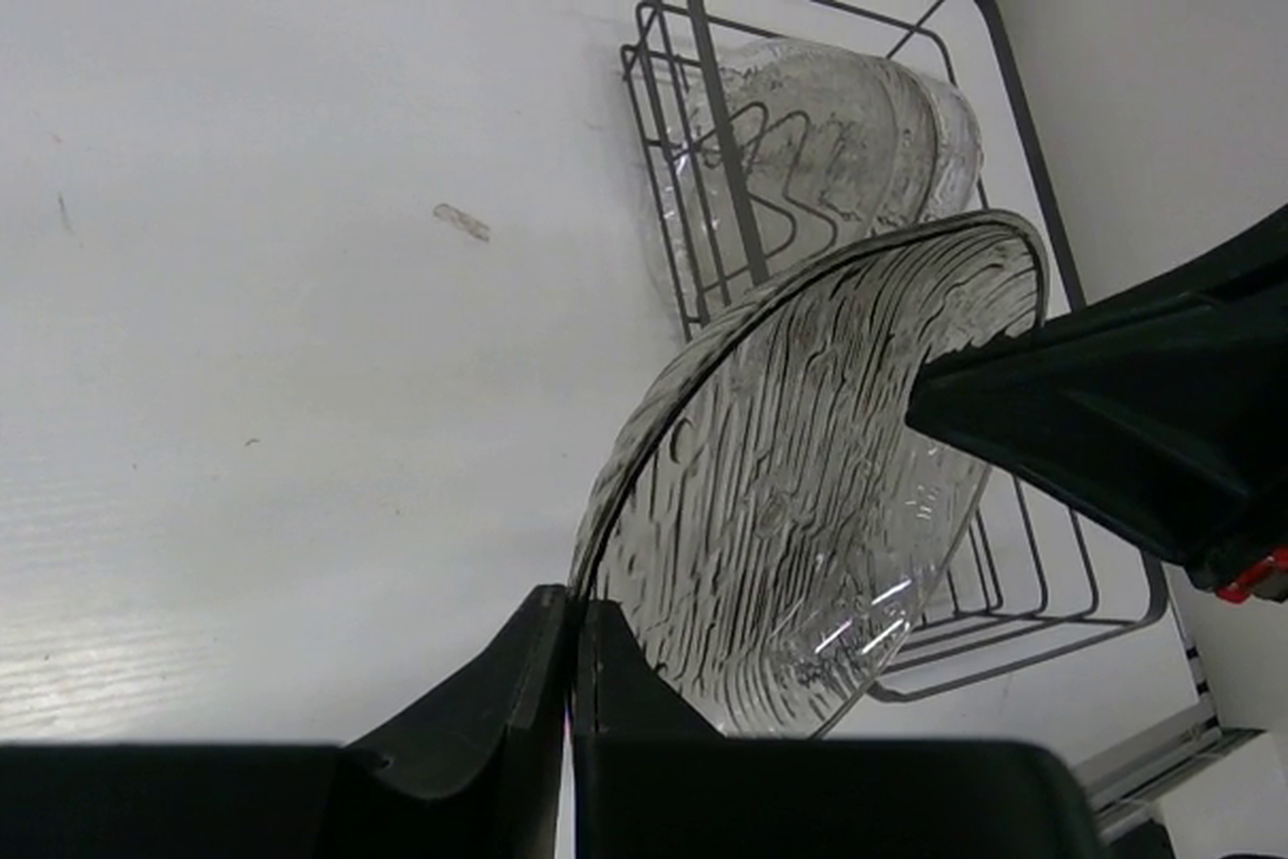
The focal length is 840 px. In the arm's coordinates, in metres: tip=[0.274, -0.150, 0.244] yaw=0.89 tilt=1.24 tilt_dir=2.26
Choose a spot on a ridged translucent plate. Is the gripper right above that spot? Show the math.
Ridged translucent plate: pixel (770, 530)
Where the gripper would land: (312, 700)
Error right in the picture: about 0.054 m
Error up in the picture: about 0.026 m
Picture right, in the arm's axes = (cos(yaw), sin(yaw)) = (cos(0.89), sin(0.89)) = (0.629, 0.777)
Picture up, in the arm's axes = (-sin(yaw), cos(yaw)) = (-0.777, 0.629)
Move = error right * picture right + error up * picture up = 0.054 * (0.629, 0.777) + 0.026 * (-0.777, 0.629) = (0.014, 0.058) m
New position = tip + move = (0.274, -0.150) + (0.014, 0.058) = (0.288, -0.092) m
Distance to move = sqrt(0.014^2 + 0.058^2) = 0.060 m
Lined up (within 0.02 m)? 0.060 >= 0.02, so no
